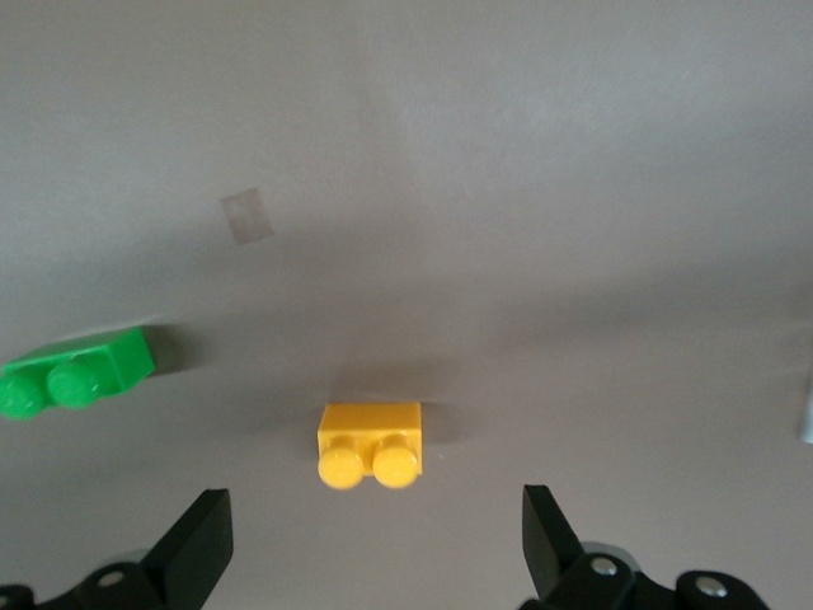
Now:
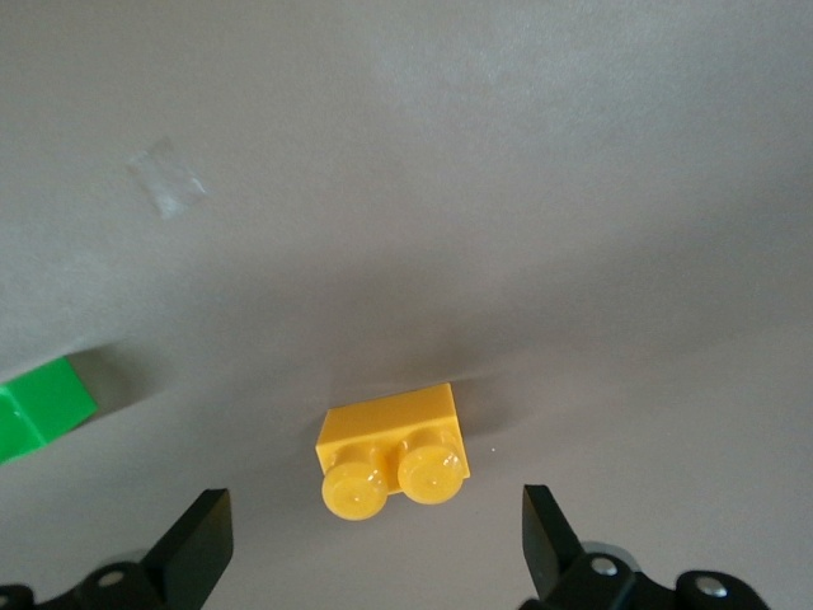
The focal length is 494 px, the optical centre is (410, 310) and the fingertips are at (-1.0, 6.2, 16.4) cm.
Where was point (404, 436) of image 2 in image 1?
[381, 437]
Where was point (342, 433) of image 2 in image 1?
[337, 425]
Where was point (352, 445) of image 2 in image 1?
[343, 435]
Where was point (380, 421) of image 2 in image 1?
[365, 421]
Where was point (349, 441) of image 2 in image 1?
[342, 432]
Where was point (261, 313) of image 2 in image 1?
[292, 322]
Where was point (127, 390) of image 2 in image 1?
[181, 360]
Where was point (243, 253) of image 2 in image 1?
[289, 278]
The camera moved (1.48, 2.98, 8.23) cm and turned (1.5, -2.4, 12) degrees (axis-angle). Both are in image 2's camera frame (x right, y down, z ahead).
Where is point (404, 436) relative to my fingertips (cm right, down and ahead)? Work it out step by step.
Same point in image 1: (381, 437)
Lens distortion: small
With the camera's turn undone = (381, 437) rotated by (-1.5, 2.4, -12) degrees = (430, 452)
Parallax in x = 430 - 404 = 26 px
Pixels from centre = 430 - 410 = 20 px
Depth = (focal length * move right - pixels from centre * move ahead) / parallax = (494 * 1.48 - 20 * 8.23) / 26 = (731.12 - 164.6) / 26 = 566.52 / 26 = 21.8 cm
Right of the camera = (x - centre x) * depth / focal length = (404 - 410) * 21.8 / 494 = -0.3 cm
Down from the camera = (y - centre y) * depth / focal length = (436 - 310) * 21.8 / 494 = 5.6 cm
From the fingertips = (right, down, depth) - fingertips = (-0.3, 5.6, 21.8) - (-1.0, 6.2, 16.4) = (0.7, -0.6, 5.4) cm
Would the fingertips close on that exact spot? no
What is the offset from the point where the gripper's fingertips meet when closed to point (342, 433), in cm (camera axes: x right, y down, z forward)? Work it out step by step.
Same point in image 1: (337, 425)
Lens distortion: small
With the camera's turn undone = (337, 425) rotated by (-1.5, 2.4, -12) degrees = (384, 449)
Parallax in x = 384 - 342 = 42 px
Pixels from centre = 384 - 410 = -26 px
Depth = (focal length * move right - pixels from centre * move ahead) / parallax = (494 * 1.48 - (-26) * 8.23) / 42 = (731.12 - (-213.98)) / 42 = 945.1 / 42 = 22.5 cm
Right of the camera = (x - centre x) * depth / focal length = (342 - 410) * 22.5 / 494 = -3.1 cm
Down from the camera = (y - centre y) * depth / focal length = (433 - 310) * 22.5 / 494 = 5.6 cm
From the fingertips = (right, down, depth) - fingertips = (-3.1, 5.6, 22.5) - (-1.0, 6.2, 16.4) = (-2.1, -0.6, 6.1) cm
Would the fingertips close on that exact spot? no
